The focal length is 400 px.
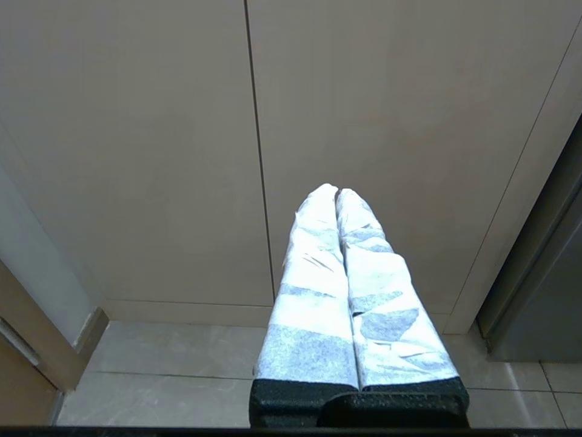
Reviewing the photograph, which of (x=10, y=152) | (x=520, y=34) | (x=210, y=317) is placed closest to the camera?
(x=520, y=34)

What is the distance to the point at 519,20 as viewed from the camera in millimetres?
615

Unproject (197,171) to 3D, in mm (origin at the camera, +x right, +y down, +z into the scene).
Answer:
(-210, -105, 892)

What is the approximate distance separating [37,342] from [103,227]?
374mm

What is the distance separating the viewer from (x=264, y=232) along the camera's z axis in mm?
1002

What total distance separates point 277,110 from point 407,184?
31.3 centimetres

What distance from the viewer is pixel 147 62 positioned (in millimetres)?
736

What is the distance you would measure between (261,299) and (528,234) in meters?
0.733

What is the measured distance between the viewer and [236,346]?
3.990 feet

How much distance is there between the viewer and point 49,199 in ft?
3.273

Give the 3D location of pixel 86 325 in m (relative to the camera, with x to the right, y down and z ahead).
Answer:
(-0.657, 0.342, 1.271)

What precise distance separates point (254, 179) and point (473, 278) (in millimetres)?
612

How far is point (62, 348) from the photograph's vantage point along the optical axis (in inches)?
45.85

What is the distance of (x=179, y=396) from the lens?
44.55 inches

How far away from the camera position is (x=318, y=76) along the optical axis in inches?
28.07

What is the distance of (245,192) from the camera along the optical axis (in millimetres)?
919

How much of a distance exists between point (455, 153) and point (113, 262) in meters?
0.949

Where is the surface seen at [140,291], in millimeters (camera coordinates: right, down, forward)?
(-466, 227, 1226)

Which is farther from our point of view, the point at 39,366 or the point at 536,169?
the point at 39,366

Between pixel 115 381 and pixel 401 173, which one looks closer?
pixel 401 173

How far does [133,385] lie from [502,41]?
1.252m

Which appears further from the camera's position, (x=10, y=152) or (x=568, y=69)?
(x=10, y=152)

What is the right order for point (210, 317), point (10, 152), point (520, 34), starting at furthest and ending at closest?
point (210, 317)
point (10, 152)
point (520, 34)
